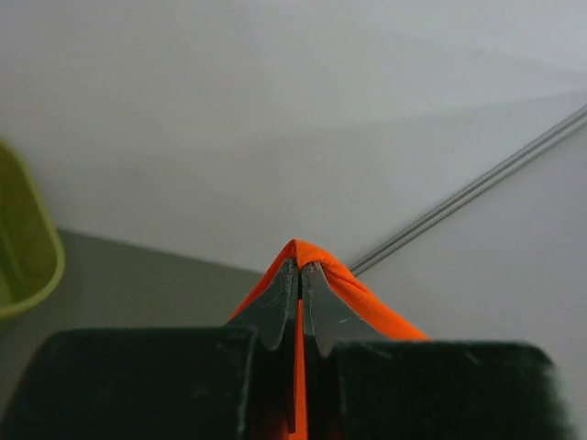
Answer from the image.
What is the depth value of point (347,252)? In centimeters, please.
Depth: 105.9 cm.
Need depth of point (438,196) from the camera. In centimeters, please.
95.0 cm, roughly.
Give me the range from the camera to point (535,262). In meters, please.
Maybe 0.830 m.
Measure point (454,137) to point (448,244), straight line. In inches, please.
My estimate is 12.8 in.
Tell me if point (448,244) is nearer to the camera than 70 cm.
Nope.
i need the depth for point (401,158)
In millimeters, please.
I'd say 778 mm.
